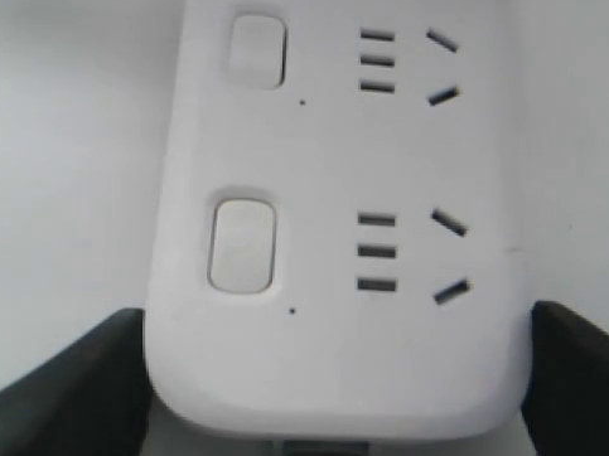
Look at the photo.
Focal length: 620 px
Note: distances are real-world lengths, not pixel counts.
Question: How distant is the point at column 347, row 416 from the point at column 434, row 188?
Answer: 46 millimeters

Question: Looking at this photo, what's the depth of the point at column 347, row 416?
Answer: 107 millimeters

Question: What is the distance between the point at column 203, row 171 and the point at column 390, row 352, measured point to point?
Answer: 48 millimeters

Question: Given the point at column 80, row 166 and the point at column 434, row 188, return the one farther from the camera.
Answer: the point at column 80, row 166

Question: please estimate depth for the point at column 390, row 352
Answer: 110 millimeters

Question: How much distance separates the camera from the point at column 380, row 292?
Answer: 114 millimeters

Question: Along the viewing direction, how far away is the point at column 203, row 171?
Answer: 118 millimeters

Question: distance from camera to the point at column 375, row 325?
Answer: 112 millimeters

